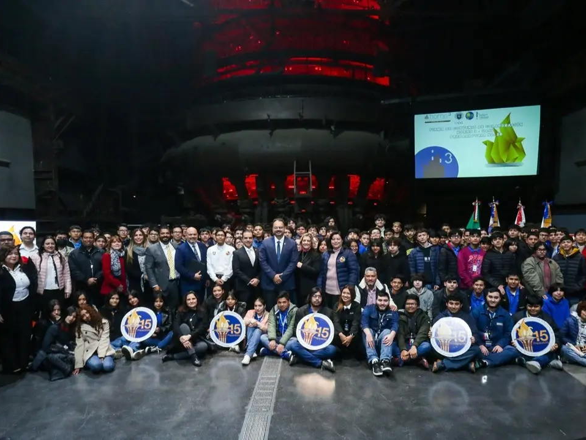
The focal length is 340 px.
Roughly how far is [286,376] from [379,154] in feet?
39.7

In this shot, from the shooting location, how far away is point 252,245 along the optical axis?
7.55m

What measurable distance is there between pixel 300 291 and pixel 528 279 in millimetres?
4524

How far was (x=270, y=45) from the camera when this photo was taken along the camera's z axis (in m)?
16.4

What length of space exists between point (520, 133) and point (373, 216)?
282 inches

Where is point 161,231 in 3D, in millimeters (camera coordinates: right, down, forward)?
(-2700, 233, 7239)

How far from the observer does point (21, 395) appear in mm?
4969

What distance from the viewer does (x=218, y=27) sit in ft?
54.9

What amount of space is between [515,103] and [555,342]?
10518 mm

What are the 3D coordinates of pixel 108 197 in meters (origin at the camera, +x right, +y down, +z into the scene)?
(-10.26, -1.29, 19.74)

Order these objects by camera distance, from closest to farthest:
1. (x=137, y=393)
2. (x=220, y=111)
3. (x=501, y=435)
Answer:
1. (x=501, y=435)
2. (x=137, y=393)
3. (x=220, y=111)

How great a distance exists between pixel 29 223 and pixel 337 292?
38.3ft

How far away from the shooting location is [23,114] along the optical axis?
13.6 meters

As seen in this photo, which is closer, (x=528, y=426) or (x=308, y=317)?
(x=528, y=426)

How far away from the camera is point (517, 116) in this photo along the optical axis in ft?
40.6

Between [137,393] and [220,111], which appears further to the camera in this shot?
[220,111]

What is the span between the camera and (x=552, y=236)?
7.09 meters

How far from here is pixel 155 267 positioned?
7.06 metres

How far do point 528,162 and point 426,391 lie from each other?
37.6 ft

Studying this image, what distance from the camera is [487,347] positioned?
5453 mm

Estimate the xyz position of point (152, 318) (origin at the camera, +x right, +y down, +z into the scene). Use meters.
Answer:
(-2.49, 1.76, 6.23)

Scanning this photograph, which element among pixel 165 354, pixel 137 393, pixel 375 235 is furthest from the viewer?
pixel 375 235

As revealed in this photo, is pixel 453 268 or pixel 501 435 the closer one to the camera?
pixel 501 435
